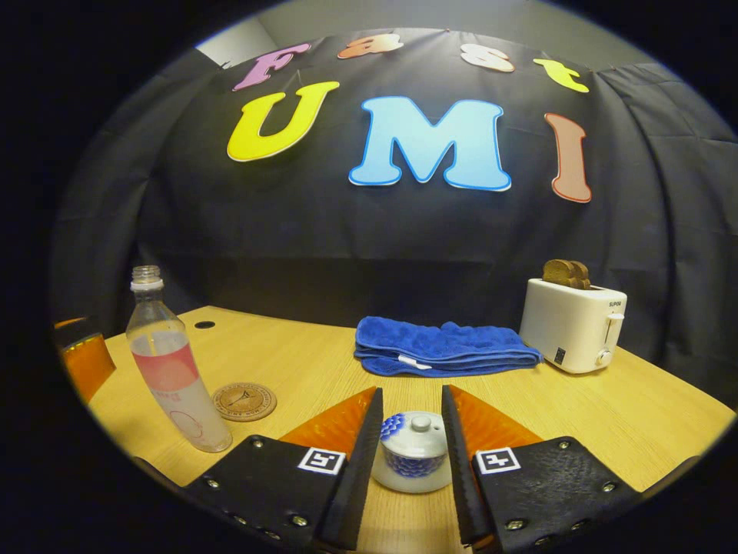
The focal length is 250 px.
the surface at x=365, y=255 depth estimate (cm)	54.9
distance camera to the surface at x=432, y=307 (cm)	54.8
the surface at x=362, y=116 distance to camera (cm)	48.0
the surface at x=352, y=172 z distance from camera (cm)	51.2
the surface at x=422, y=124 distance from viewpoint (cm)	45.7
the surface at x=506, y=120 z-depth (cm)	41.3
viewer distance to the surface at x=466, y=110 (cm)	42.7
